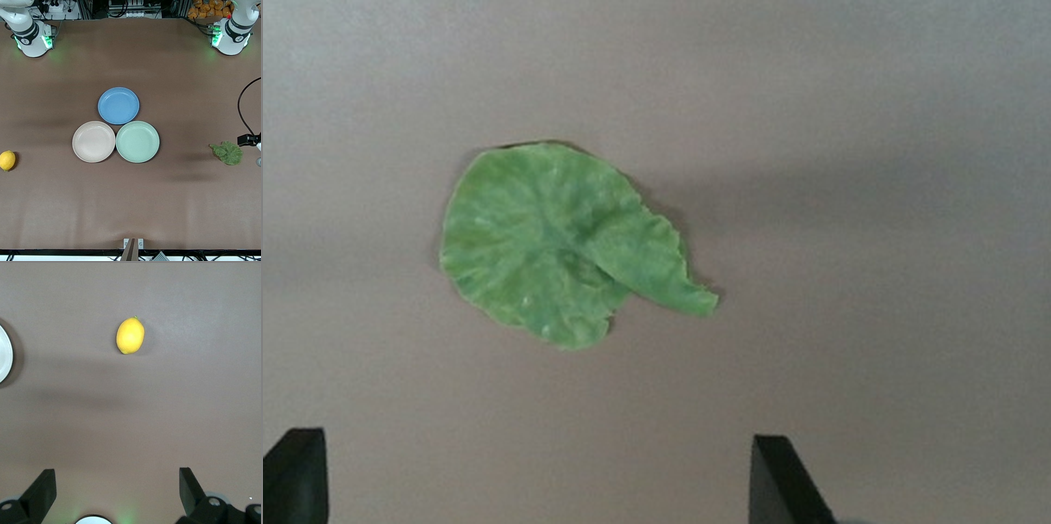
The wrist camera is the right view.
**What is the remaining forward travel for the fingers to reach the crinkled green lettuce located at (559,246) in cm? A rough figure will do.**
approx. 22 centimeters

**Gripper-frame vertical error to the crinkled green lettuce located at (559,246) in cm? A rough figure will do.**
up 2 centimeters

